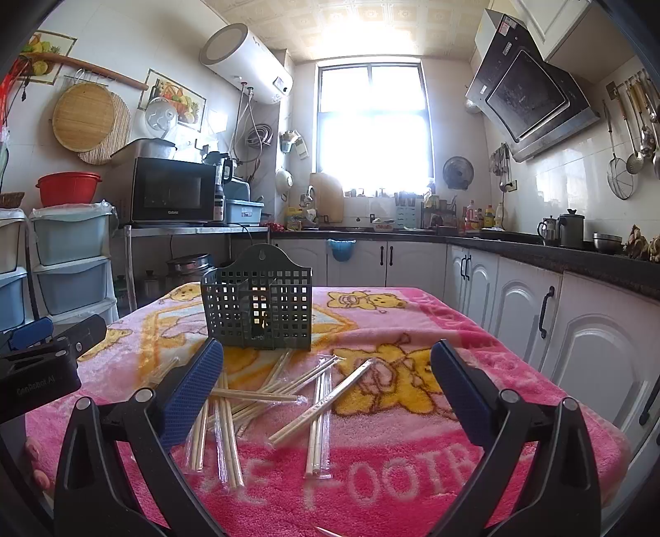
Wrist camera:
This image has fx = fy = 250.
Q1. So is point [199, 145] further from the camera than 0.9 m, would you say?
A1. Yes.

Q2. Give me the range from the camera to point [265, 84]. [metres] No need to be exact.
A2. 1.6 m.

Q3. Depth check: is point [136, 234] in front of point [325, 415] from the camera's point of view?
A3. No.

